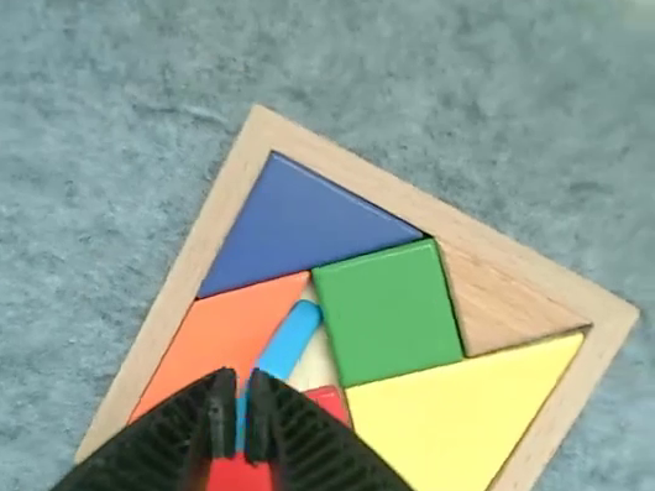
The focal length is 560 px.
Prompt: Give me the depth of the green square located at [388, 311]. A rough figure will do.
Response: That's 16 cm.

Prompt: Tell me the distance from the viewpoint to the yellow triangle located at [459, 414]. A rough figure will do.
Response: Looks like 16 cm.

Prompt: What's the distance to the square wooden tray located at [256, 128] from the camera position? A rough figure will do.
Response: I'd say 16 cm.

